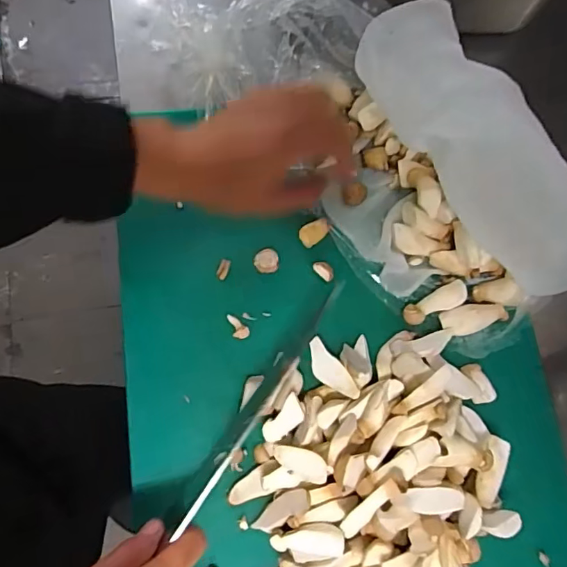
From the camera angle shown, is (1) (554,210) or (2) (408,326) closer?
(1) (554,210)

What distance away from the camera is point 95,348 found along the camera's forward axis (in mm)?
1291

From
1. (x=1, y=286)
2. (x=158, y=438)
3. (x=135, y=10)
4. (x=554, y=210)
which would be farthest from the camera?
(x=1, y=286)

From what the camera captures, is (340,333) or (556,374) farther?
(556,374)

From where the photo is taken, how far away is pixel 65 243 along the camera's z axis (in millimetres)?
1284

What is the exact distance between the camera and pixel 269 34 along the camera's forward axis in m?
0.40

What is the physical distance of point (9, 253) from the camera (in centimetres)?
126.7

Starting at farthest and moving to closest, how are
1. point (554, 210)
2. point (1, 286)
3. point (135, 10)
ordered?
1. point (1, 286)
2. point (135, 10)
3. point (554, 210)

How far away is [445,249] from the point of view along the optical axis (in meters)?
0.42

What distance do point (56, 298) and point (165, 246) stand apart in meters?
0.99

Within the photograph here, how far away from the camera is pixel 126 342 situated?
1.365 feet

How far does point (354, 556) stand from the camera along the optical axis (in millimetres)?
363

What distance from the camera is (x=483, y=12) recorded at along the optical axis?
20.26 inches

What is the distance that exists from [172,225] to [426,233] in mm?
220

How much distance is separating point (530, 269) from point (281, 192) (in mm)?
191

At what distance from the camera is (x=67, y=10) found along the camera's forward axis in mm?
1527

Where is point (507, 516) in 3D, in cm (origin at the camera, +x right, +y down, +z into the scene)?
(16.5, 17.1, 36.4)

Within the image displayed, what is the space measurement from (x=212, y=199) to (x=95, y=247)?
102.9cm

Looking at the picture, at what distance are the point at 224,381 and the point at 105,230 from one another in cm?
99.5

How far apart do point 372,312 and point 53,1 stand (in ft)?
5.33

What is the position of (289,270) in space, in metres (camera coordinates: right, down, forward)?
(0.005, -0.011, 0.427)

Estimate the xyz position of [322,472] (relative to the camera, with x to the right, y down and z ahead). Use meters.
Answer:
(0.028, 0.136, 0.356)

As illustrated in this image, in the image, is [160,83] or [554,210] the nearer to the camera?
[554,210]
